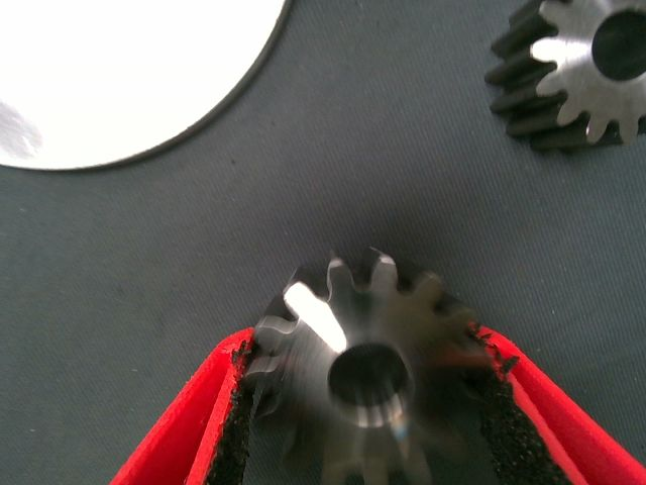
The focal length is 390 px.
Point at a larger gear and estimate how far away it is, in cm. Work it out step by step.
Pixel: (321, 369)
Edges: (257, 328), (454, 411)
Span in pixels = sqrt((454 - 257)^2 + (411 - 328)^2) = 214 px
Real span: about 4.3 cm
Depth = focal length * real span / span in pixels = 390 * 4.3 / 214 = 7.8 cm
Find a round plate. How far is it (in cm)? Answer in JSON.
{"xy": [106, 80], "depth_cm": 9.5}
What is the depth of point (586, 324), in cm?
11.6
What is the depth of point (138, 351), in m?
0.11
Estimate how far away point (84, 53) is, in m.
0.09
